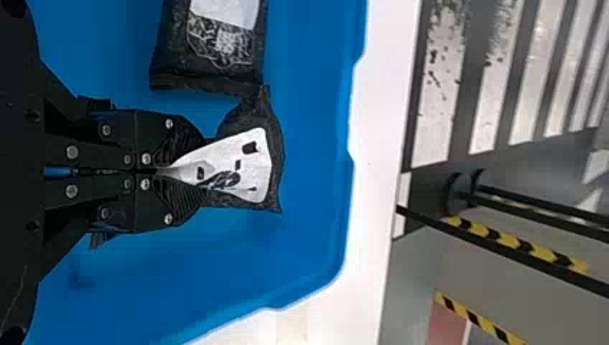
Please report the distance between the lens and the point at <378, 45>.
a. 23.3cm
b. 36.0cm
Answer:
b
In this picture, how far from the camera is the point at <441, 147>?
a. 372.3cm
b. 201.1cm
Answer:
b
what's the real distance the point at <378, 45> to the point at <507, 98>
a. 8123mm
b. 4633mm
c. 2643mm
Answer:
c
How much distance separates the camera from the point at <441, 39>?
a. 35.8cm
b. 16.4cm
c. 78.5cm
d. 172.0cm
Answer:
d
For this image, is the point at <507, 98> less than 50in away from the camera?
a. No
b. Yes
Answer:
a
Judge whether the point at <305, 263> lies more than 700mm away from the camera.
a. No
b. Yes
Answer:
a
